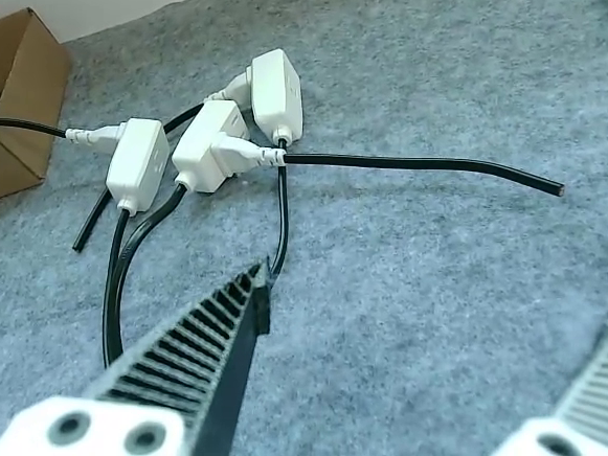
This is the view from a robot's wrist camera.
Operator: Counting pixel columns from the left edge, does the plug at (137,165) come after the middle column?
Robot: no
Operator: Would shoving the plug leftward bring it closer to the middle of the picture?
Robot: no
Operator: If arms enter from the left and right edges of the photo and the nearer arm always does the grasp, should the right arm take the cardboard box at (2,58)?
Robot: no
